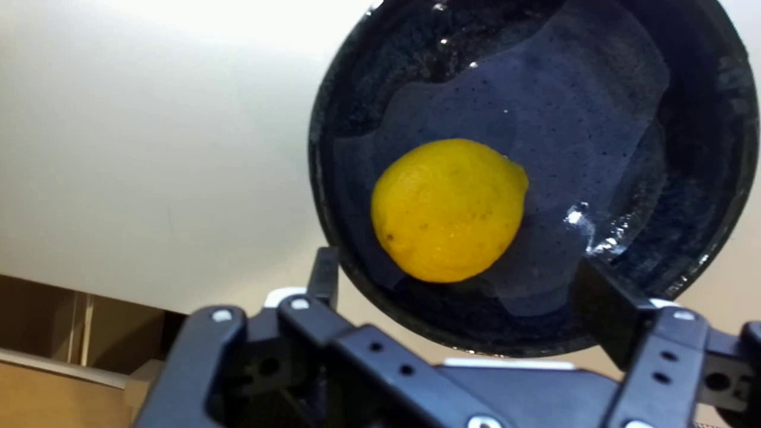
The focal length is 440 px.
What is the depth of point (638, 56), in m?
0.213
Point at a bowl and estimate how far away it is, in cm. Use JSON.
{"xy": [595, 119], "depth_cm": 22.9}
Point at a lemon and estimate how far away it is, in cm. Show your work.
Location: (450, 210)
Opposite edges: (407, 273), (484, 145)
Size in pixels = √((484 - 407)² + (273 - 145)²) = 149 px
True size ≈ 6.8 cm
Depth = focal length × true size / size in pixels = 440 × 6.8 / 149 = 20.1 cm
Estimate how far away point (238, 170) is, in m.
0.256
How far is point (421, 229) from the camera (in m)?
0.187
